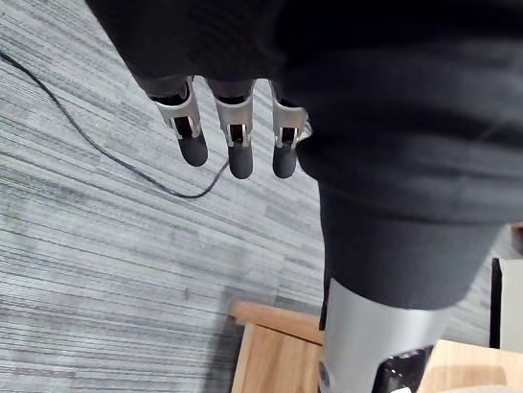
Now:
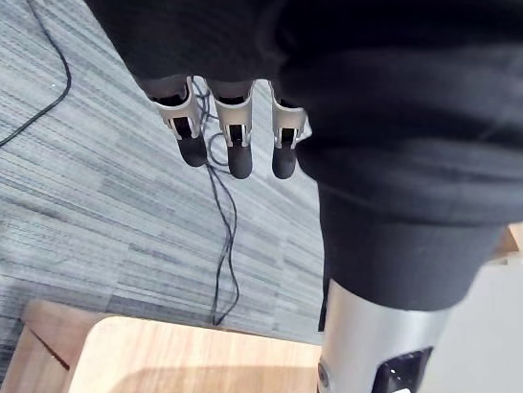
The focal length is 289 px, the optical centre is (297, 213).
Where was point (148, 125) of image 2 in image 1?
hidden
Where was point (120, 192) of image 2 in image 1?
[292, 217]
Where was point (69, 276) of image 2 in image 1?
[271, 283]
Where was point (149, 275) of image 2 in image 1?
[313, 280]
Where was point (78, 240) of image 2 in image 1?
[273, 256]
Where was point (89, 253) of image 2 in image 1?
[280, 266]
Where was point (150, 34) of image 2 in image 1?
on the gripper
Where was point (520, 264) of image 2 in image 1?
out of view
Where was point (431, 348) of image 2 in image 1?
on the gripper
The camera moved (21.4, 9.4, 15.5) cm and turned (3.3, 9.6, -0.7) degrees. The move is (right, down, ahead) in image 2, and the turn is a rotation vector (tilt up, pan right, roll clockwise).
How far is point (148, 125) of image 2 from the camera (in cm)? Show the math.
Same point in image 1: hidden, so can't triangulate
Depth ≈ 63.4 cm
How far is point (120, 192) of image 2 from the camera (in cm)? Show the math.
Same point in image 1: (292, 217)
Lens distortion: small
Corrected for the turn = (292, 217) rotated by (-3.3, -9.6, 0.7) degrees = (243, 234)
Disparity in x = 243 − 120 = 123 px
Pixels from centre = 243 − 297 = -54 px
Depth = (focal length × move right − pixels from centre × move ahead) / disparity = (289 × 21.4 − (-54) × 15.5) / 123 = (6184.6 − (-837)) / 123 = 7021.6 / 123 = 57.1 cm
